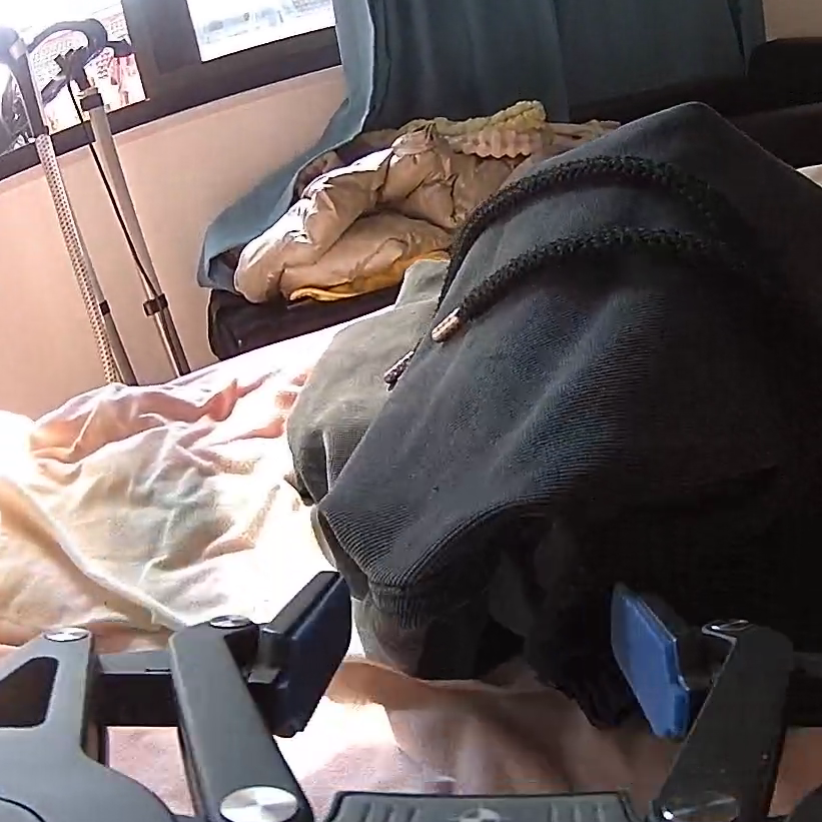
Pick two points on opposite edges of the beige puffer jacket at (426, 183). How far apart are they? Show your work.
Actual size ~ 63.4 cm
Edges: (249, 299), (542, 108)
Size in pixels = sqrt((542 - 249)**2 + (299 - 108)**2) = 350 px
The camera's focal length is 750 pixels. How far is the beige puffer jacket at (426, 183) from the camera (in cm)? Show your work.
Depth = focal length * actual size / size in pixels = 750 * 63.4 / 350 = 135.9 cm
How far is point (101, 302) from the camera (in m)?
1.403
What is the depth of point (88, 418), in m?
0.493
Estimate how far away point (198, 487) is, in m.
0.416
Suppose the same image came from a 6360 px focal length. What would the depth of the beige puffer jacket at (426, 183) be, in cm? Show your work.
Depth = focal length * actual size / size in pixels = 6360 * 63.4 / 350 = 1152.1 cm
